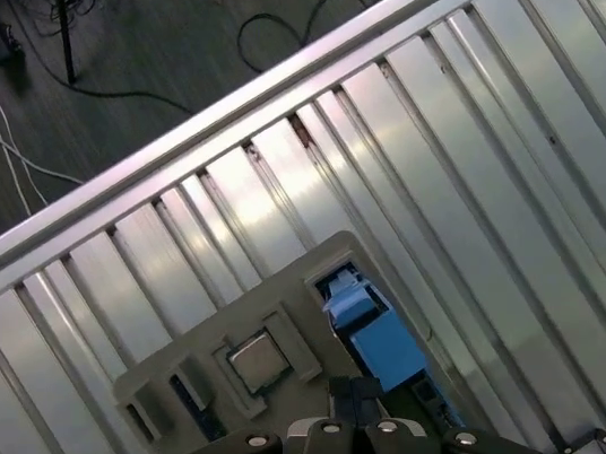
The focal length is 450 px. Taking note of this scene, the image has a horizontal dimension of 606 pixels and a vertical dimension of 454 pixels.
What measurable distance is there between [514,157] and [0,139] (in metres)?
1.31

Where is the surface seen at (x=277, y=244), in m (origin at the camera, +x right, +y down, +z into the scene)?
(-0.019, 0.013, 0.336)

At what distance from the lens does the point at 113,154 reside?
1203mm

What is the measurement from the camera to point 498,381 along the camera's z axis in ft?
1.08

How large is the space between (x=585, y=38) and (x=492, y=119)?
0.10 m

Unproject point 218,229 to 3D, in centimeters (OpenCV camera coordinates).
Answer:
(-6.2, 0.2, 33.8)

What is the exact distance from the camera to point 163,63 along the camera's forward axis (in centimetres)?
120.1

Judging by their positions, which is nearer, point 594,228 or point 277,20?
point 594,228

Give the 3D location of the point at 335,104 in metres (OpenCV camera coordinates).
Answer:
(0.025, -0.093, 0.337)

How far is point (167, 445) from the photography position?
325mm

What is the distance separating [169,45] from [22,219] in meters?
0.60

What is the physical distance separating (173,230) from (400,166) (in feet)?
0.58

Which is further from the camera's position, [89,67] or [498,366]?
[89,67]

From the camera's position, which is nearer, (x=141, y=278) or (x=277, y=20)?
(x=141, y=278)

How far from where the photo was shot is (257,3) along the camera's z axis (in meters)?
1.20

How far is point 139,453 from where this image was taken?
0.34 m

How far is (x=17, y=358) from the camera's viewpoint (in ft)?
1.11

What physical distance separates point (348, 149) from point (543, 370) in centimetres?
22.2

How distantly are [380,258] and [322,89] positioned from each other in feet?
0.44

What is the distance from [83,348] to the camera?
1.111ft

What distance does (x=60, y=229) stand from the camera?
0.34m
